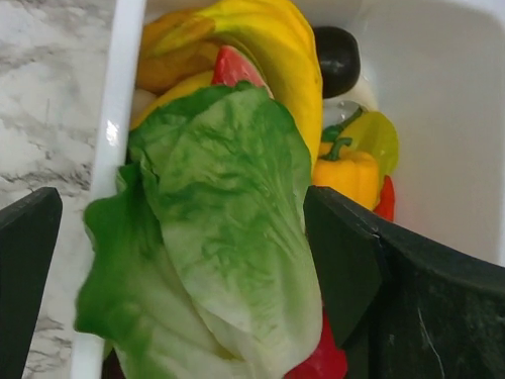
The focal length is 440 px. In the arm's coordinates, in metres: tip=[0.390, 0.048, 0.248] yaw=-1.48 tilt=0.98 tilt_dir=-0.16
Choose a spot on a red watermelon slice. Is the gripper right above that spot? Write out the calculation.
Red watermelon slice: at (233, 66)
Going straight down, the gripper lands at: (138, 184)
Error right in the image: about 0.076 m
Error up in the image: about 0.075 m
Image right, in the arm's axes = (cos(yaw), sin(yaw)) = (cos(-1.48), sin(-1.48)) = (0.091, -0.996)
Image up, in the arm's axes = (-sin(yaw), cos(yaw)) = (0.996, 0.091)
Move = error right * image right + error up * image up = 0.076 * (0.091, -0.996) + 0.075 * (0.996, 0.091) = (0.082, -0.069) m
Target = tip + move = (0.390, 0.048) + (0.082, -0.069) = (0.472, -0.021) m
Distance to move = sqrt(0.082^2 + (-0.069)^2) = 0.107 m
Lined up (within 0.02 m)? 0.107 >= 0.02, so no
